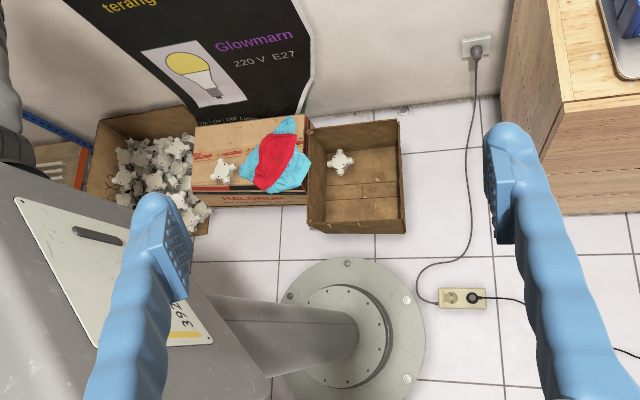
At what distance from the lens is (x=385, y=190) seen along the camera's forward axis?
1.589 metres

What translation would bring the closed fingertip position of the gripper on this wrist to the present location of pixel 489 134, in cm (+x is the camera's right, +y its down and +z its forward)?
(5.9, -2.1, -2.2)

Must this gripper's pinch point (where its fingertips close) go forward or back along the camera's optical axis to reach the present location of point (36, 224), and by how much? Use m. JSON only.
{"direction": "forward", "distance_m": 0.196}

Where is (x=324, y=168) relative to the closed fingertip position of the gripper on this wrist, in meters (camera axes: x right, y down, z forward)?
(0.014, -0.121, 1.486)

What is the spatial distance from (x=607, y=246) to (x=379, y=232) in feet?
2.346

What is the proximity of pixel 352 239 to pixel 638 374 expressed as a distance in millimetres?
943

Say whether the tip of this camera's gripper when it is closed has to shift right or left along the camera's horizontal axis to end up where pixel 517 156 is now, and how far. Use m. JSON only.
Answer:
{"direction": "right", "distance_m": 0.064}

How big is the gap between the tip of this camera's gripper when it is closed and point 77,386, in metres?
0.220

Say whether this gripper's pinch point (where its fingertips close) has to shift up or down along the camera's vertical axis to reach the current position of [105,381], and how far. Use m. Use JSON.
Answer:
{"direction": "down", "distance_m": 0.045}

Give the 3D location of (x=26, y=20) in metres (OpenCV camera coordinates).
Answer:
(-0.873, -0.534, 1.249)

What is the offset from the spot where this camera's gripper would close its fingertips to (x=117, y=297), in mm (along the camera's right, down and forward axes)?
(-63, 32, -52)

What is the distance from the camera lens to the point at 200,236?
179.5cm

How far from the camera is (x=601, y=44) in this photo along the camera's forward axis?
70.5 centimetres

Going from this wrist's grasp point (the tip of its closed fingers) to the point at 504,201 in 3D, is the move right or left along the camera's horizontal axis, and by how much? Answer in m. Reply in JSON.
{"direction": "right", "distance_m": 0.056}

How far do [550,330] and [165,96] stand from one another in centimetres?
175.3

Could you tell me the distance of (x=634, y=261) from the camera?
4.208 feet

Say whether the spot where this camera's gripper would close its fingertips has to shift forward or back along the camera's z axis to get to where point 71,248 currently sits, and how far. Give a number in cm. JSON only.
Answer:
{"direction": "forward", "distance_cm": 20.8}

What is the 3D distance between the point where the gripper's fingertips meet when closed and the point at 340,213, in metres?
1.443

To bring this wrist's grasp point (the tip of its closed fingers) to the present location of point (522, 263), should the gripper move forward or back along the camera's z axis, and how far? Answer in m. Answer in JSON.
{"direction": "back", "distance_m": 0.057}

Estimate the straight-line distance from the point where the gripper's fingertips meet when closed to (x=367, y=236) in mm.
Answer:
1407
